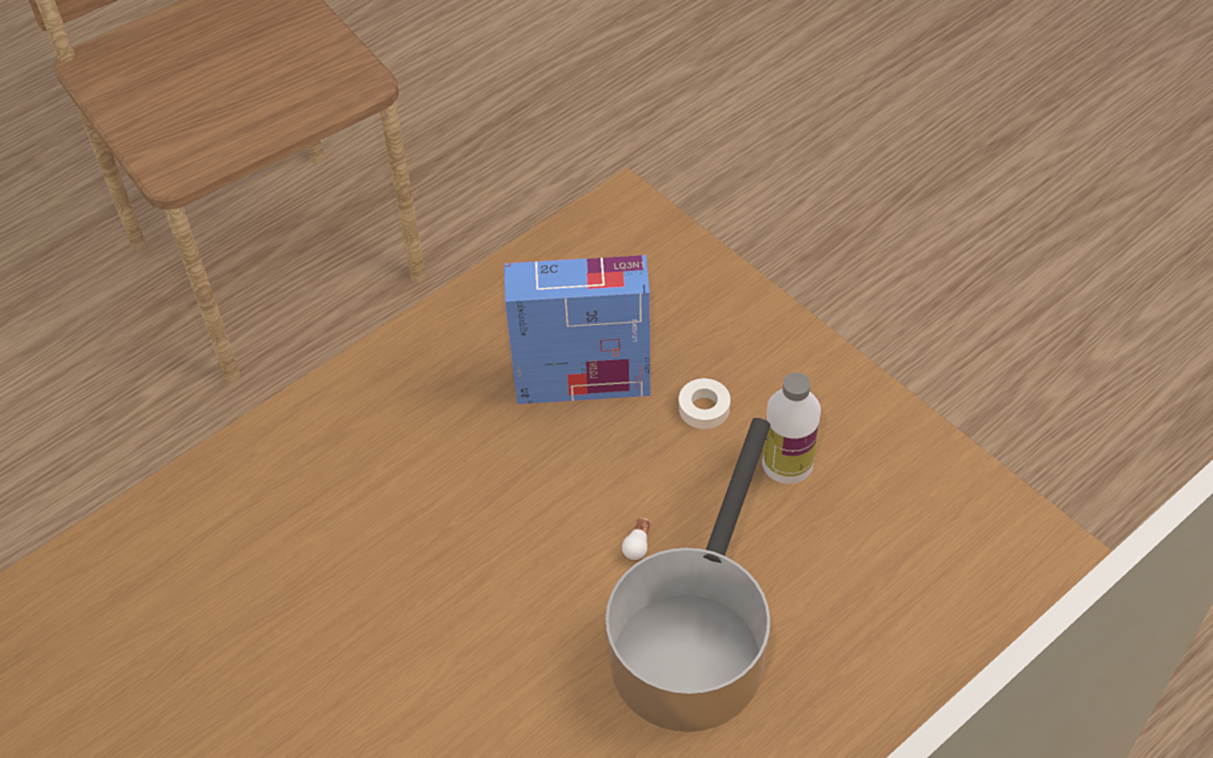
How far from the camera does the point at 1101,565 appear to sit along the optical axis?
1.293 m

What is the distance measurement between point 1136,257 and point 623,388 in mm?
1367

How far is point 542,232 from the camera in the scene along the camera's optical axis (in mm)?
2115

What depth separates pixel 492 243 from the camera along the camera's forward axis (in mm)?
2956

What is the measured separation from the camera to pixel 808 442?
1.805 m

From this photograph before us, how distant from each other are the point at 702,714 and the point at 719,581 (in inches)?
6.12

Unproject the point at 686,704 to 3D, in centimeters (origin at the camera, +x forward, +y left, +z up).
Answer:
(162.3, -8.1, -33.1)

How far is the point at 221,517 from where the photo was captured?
185.5 centimetres

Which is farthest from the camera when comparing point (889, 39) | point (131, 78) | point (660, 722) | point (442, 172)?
point (889, 39)

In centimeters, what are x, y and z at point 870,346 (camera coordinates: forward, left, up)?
(278.5, -46.1, 5.7)

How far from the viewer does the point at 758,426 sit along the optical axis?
176.2cm

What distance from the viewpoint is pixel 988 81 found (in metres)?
3.184

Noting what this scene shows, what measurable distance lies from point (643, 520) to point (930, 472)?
345mm

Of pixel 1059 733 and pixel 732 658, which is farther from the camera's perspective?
pixel 732 658

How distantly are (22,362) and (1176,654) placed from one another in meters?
1.989

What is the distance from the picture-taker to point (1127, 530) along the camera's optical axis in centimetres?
254.6

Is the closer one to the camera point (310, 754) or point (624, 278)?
point (310, 754)

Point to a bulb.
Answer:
(637, 540)
